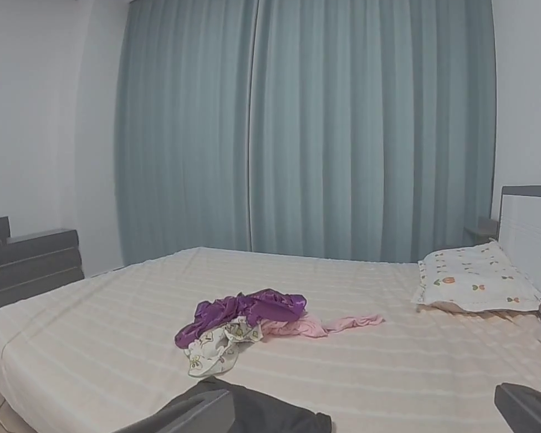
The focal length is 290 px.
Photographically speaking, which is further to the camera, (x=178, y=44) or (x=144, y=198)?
(x=144, y=198)

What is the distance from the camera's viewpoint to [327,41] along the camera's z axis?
186.2 centimetres

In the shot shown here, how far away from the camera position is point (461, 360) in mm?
536

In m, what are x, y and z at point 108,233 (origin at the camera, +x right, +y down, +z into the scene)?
(-1.670, 0.143, 2.896)

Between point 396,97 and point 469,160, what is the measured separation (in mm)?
632

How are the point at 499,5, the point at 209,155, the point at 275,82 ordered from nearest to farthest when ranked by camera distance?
the point at 499,5
the point at 275,82
the point at 209,155

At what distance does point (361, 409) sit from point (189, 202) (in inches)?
90.62

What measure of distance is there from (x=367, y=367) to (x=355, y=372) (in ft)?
0.112

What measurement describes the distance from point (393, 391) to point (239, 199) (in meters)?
1.911

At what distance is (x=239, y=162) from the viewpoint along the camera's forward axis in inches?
88.52

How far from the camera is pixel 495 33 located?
4.259 feet

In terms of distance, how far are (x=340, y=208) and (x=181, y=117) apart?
1.590 metres

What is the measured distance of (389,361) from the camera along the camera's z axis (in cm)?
59.6

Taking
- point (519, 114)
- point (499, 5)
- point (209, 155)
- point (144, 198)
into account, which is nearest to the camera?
point (519, 114)

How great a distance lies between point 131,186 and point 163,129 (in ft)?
2.213

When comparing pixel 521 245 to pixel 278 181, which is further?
pixel 278 181

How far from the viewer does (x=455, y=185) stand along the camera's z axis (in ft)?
5.197

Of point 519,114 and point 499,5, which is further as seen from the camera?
point 499,5

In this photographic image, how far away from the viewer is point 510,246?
96.9cm

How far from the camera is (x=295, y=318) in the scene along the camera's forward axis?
79.2 cm

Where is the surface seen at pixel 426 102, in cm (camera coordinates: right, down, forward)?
(95.1, -76.3, 160.5)

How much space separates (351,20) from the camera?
177.2 centimetres

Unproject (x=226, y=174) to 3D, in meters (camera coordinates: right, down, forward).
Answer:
(-0.349, -0.330, 2.321)
